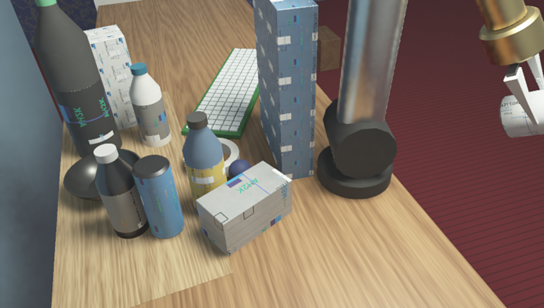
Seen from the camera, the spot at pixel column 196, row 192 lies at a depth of sixty-three centimetres.
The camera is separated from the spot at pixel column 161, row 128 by eighty-two centimetres.
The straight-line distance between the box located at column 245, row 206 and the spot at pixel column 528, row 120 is forty-nine centimetres.
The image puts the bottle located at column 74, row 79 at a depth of seventy centimetres.
